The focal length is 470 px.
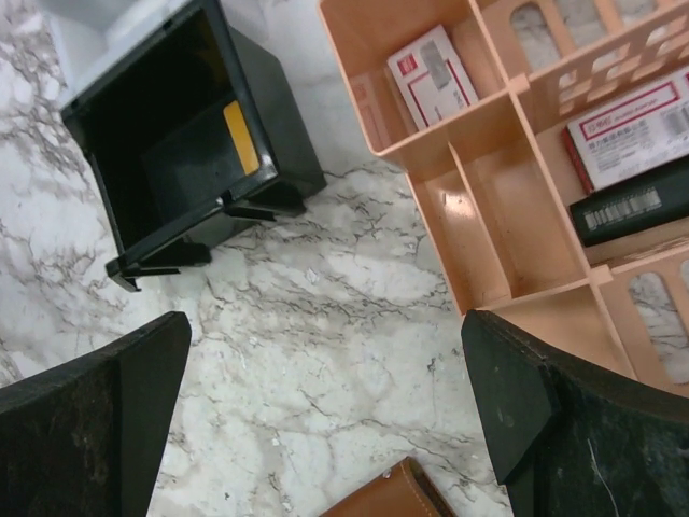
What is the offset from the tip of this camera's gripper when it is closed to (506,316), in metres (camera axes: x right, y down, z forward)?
(0.091, 0.011, 0.096)

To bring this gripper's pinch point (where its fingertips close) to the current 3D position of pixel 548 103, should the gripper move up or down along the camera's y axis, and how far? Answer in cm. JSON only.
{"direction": "up", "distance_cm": 9.1}

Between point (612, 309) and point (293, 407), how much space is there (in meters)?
0.21

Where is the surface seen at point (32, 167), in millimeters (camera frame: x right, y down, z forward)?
(-301, -88, 450)

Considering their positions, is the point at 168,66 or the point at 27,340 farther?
the point at 27,340

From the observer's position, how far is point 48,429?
0.253 feet

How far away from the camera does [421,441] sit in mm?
288

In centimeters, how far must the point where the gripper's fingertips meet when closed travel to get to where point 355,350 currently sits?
16.4

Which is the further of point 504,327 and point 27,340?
point 27,340

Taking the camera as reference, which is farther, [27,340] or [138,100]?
[27,340]

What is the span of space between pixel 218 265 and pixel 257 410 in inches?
4.41

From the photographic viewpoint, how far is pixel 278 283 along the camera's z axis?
0.33 metres

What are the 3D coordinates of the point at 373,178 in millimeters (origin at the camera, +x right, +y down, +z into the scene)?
(19, -52, 302)

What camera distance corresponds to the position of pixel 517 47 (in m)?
0.26

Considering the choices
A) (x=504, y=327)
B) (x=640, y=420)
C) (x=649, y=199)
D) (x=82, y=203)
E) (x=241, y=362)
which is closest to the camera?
(x=640, y=420)

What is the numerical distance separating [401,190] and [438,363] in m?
0.11

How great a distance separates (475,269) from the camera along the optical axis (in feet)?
0.88

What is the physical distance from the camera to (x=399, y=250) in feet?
0.96

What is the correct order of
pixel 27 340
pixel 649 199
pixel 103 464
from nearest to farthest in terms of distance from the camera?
pixel 103 464 < pixel 649 199 < pixel 27 340

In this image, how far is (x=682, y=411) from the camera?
66 mm

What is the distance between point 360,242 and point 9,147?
39.5 centimetres

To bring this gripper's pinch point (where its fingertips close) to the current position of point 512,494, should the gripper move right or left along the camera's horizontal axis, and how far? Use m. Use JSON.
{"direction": "right", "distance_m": 0.045}

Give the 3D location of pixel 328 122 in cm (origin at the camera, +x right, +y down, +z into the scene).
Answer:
(-1.0, -9.1, 31.4)

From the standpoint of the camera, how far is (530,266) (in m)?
0.26

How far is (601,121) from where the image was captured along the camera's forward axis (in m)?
0.23

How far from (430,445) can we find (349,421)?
0.06m

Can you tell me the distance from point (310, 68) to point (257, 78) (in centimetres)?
6.6
